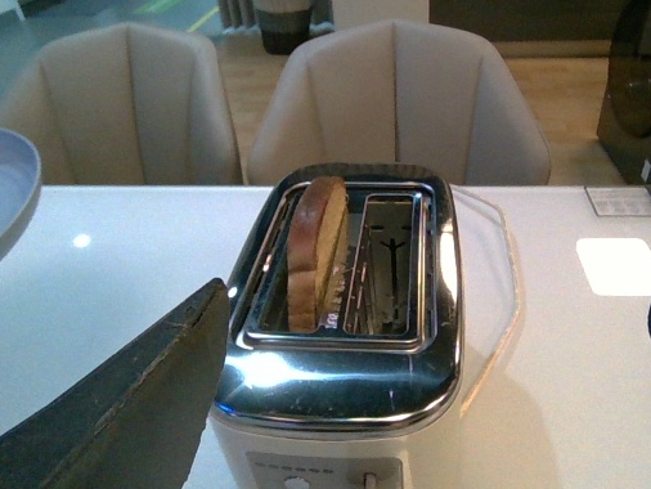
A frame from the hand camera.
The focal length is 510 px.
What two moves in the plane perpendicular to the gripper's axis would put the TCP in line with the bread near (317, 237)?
Left: 5.7 centimetres, then down: 11.5 centimetres.
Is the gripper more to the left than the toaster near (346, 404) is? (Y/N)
N.
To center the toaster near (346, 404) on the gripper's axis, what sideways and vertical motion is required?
Left: 3.3 centimetres, then down: 15.4 centimetres.
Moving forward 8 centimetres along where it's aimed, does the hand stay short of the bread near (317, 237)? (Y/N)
Y.
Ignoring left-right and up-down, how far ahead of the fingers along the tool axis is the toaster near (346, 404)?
9.1 centimetres.
